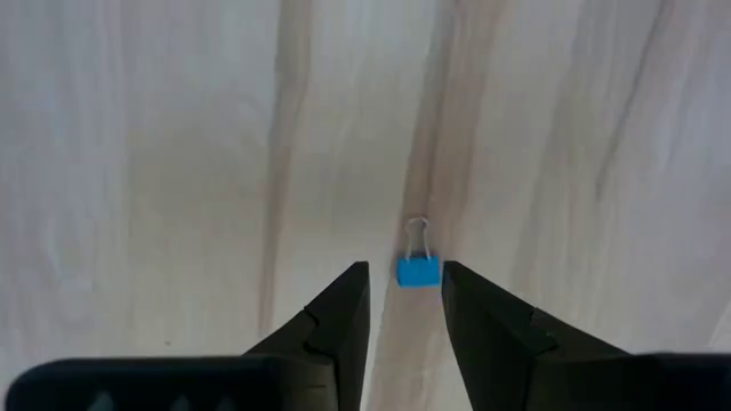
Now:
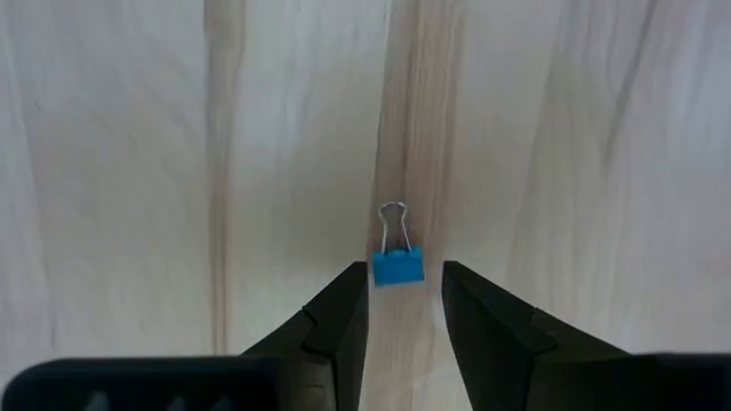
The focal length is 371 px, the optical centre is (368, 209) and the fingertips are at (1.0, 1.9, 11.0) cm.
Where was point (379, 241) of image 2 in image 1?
[404, 250]
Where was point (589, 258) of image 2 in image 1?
[582, 267]
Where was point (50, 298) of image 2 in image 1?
[129, 290]
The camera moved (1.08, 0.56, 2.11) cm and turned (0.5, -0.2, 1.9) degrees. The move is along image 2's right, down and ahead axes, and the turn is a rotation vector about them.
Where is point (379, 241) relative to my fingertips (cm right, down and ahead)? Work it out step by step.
Match in image 1: (404, 250)
Lens distortion: small
Without the rotation = (404, 250) rotated by (-0.5, 0.2, -1.9) degrees = (407, 252)
Disparity in x = 407 - 379 = 28 px
Pixels from centre = 407 - 368 = 39 px
Depth = (focal length × move right - pixels from centre × move ahead) / disparity = (371 × 1.08 - 39 × 2.11) / 28 = (400.68 - 82.29) / 28 = 318.39 / 28 = 11.4 cm
Right of the camera = (x - centre x) × depth / focal length = (379 - 368) × 11.4 / 371 = 0.3 cm
Down from the camera = (y - centre y) × depth / focal length = (241 - 209) × 11.4 / 371 = 1.0 cm
From the fingertips = (right, down, depth) - fingertips = (0.3, 1.0, 11.4) - (1.0, 1.9, 11.0) = (-0.7, -0.9, 0.4) cm
Would the fingertips close on that exact spot? maybe
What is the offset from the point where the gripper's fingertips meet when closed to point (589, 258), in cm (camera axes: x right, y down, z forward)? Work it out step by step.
Match in image 1: (582, 267)
Lens distortion: small
Without the rotation = (582, 267) rotated by (-0.5, 0.2, -1.9) degrees = (586, 263)
Disparity in y = 263 - 258 = 5 px, too small to triangulate
Estimated depth ≈ 12.3 cm
Right of the camera = (x - centre x) × depth / focal length = (589 - 368) × 12.3 / 371 = 7.3 cm
Down from the camera = (y - centre y) × depth / focal length = (258 - 209) × 12.3 / 371 = 1.6 cm
From the fingertips = (right, down, depth) - fingertips = (7.3, 1.6, 12.3) - (1.0, 1.9, 11.0) = (6.3, -0.3, 1.3) cm
Would the fingertips close on that exact spot? no
